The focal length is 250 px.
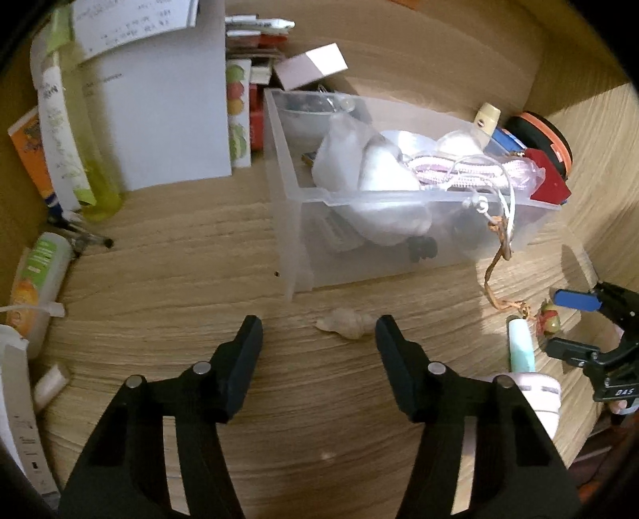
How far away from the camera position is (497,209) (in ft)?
0.376

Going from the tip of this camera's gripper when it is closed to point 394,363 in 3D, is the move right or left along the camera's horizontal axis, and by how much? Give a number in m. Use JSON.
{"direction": "right", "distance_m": 0.030}

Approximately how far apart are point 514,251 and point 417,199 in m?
0.195

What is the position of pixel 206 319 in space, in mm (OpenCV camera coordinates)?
(-65, 35, 128)

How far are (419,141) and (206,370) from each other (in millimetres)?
228

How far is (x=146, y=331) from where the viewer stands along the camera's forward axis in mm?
116

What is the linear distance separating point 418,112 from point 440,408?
0.866ft

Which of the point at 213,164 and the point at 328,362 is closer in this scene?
the point at 328,362

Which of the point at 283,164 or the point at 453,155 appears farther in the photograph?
the point at 453,155

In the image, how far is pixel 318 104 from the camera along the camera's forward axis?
195 mm

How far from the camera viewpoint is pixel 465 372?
12.3cm

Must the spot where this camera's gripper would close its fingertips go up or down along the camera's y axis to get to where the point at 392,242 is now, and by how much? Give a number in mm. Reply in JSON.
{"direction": "up", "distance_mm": 43}

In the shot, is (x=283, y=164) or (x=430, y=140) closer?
(x=283, y=164)

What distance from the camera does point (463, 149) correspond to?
190mm

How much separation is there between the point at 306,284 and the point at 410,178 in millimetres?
83

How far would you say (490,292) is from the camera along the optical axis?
160 millimetres

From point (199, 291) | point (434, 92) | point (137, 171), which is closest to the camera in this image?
point (199, 291)

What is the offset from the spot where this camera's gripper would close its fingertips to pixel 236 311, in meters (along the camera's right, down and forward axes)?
(-0.048, -0.004, 0.004)

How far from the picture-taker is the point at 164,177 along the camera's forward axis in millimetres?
194

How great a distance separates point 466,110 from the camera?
12.66 inches

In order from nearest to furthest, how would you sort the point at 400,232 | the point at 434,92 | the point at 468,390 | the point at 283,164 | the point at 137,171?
the point at 468,390 < the point at 283,164 < the point at 400,232 < the point at 137,171 < the point at 434,92

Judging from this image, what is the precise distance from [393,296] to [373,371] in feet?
0.171

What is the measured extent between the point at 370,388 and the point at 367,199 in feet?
0.313

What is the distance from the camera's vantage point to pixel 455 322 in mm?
145

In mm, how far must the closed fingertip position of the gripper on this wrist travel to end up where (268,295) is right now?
35

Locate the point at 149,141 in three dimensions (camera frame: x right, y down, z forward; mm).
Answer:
(-151, -103, 162)

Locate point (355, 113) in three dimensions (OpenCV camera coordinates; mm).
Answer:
(35, -142, 209)
